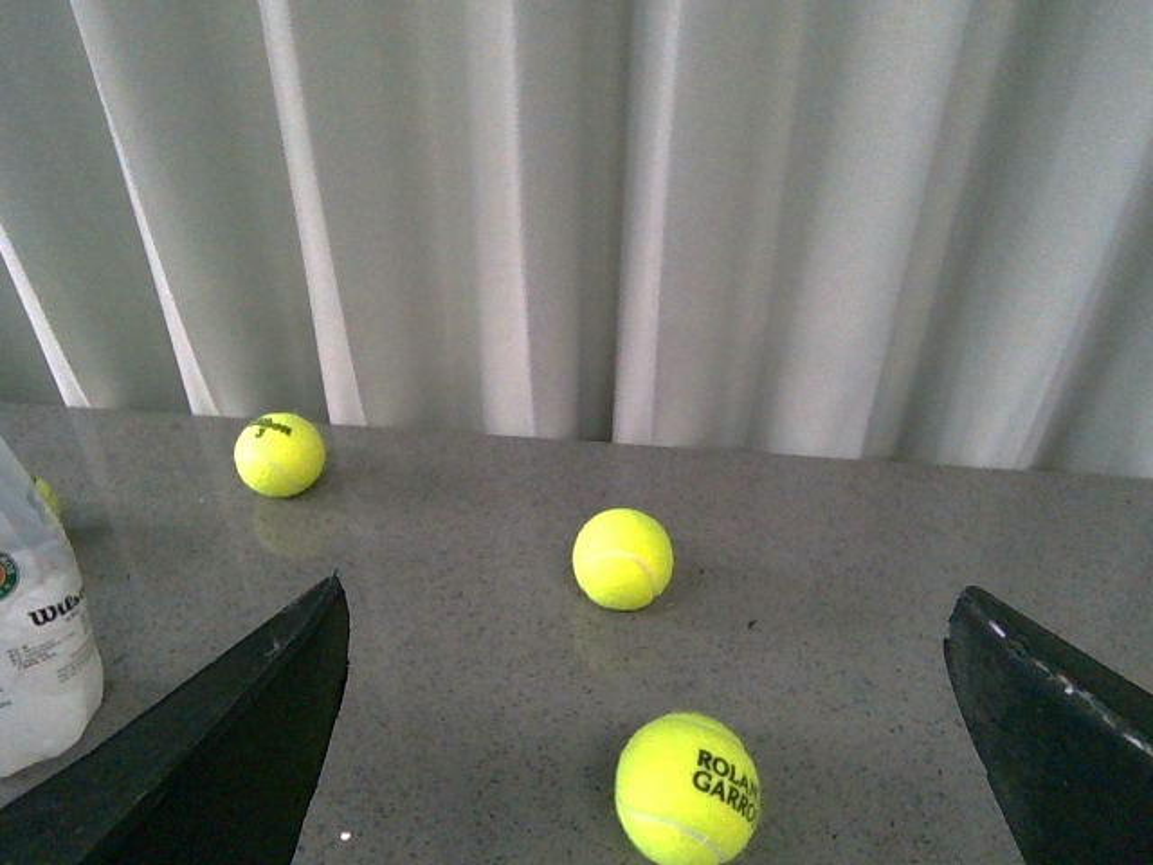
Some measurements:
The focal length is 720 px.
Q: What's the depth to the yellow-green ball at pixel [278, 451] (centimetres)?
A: 55.6 cm
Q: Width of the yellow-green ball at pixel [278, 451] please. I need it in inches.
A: 2.7 in
